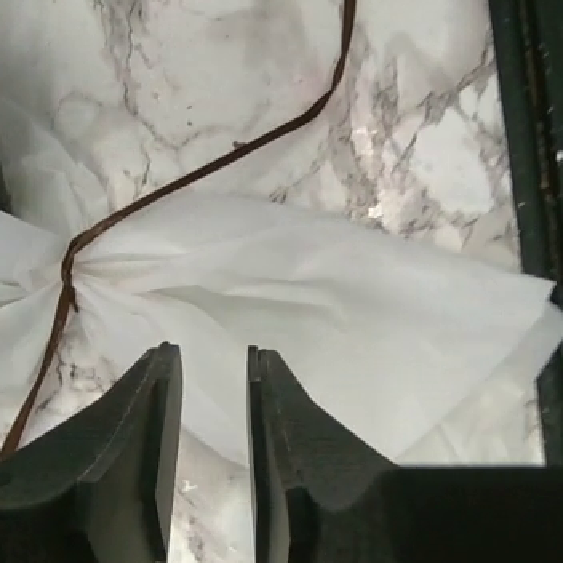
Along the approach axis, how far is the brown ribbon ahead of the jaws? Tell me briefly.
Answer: Close to 10.2 cm.
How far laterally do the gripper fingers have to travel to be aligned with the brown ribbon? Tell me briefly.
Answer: Looks like 7.5 cm left.
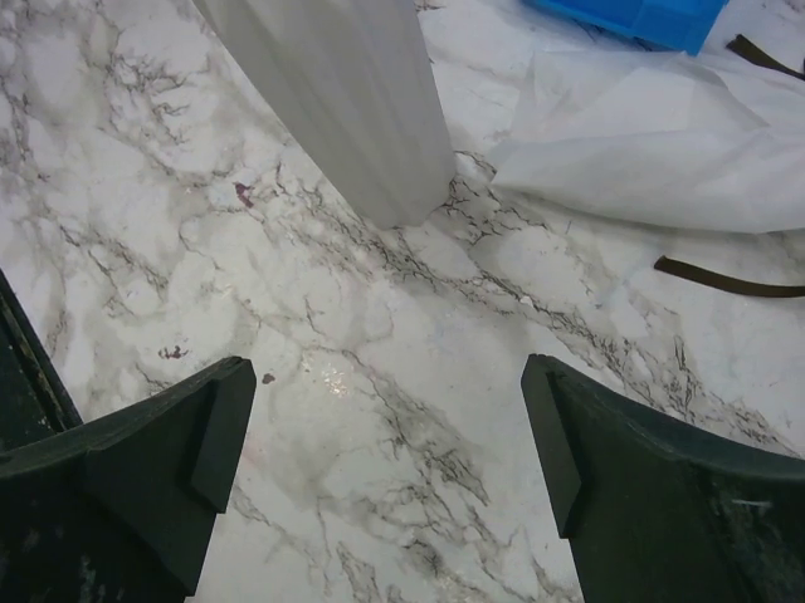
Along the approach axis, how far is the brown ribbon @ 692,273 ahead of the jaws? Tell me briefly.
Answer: Close to 12.9 cm.
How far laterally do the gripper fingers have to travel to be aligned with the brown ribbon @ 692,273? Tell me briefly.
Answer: Looks like 18.4 cm right.
